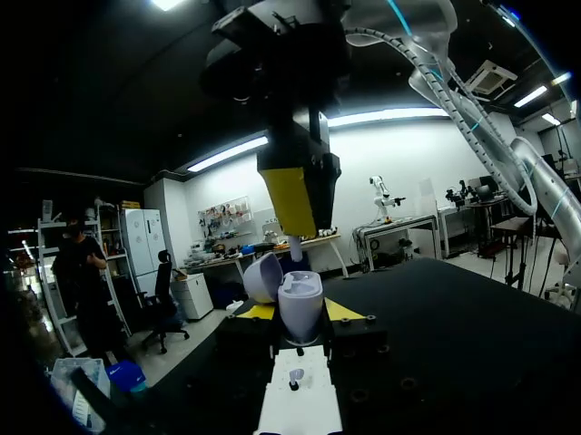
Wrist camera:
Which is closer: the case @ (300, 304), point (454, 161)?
The case @ (300, 304) is nearer.
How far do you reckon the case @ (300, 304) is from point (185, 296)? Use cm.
About 283 cm, straight-line.
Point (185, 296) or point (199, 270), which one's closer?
Point (185, 296), it seems.
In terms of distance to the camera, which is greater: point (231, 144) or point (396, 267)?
Looks like point (231, 144).
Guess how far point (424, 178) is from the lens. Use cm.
It's roughly 277 cm from the lens.
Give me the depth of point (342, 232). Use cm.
301 cm, roughly.
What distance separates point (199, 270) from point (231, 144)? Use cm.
Roughly 232 cm in a straight line.
